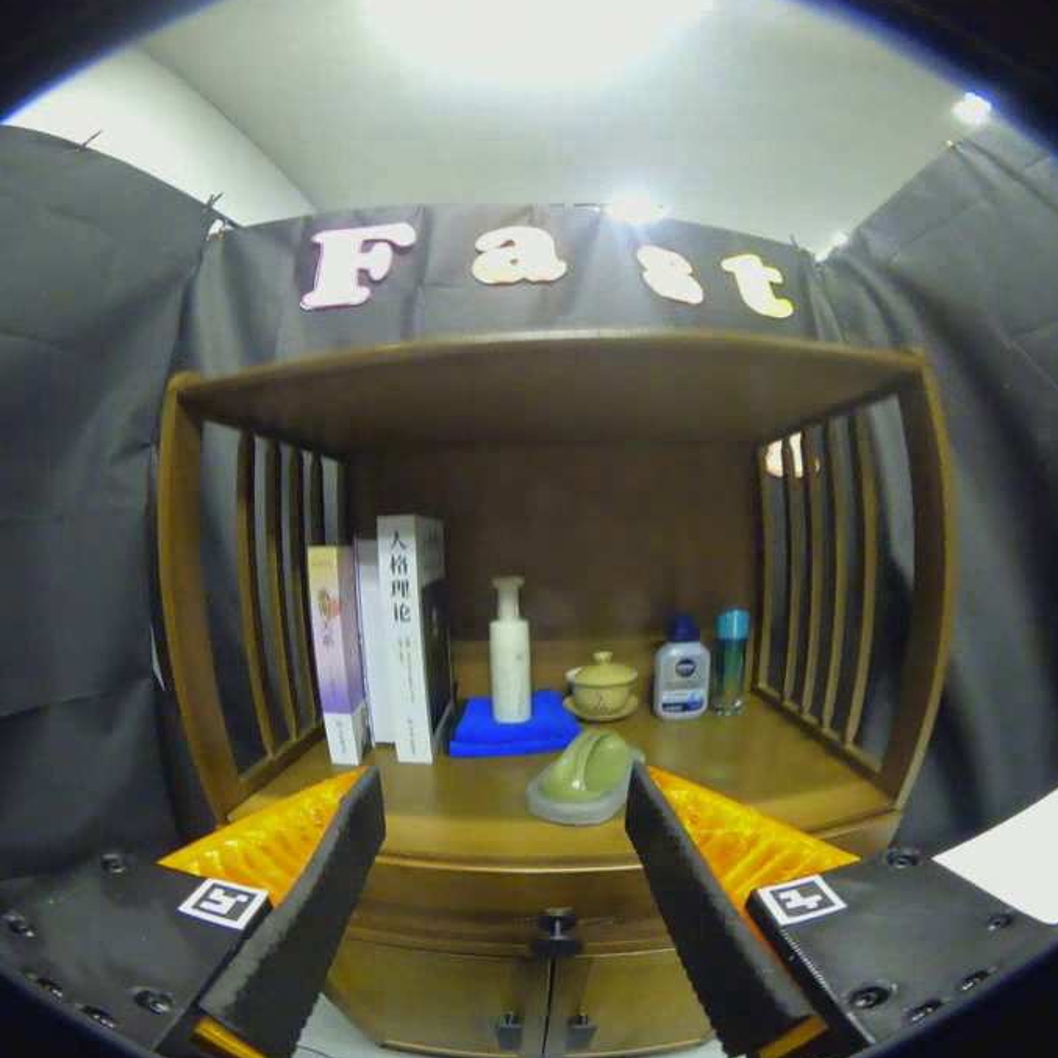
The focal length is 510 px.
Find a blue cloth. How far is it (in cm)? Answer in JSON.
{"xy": [482, 738], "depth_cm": 47.6}
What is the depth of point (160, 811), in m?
0.71
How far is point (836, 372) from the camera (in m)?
0.28
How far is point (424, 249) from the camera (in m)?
1.13
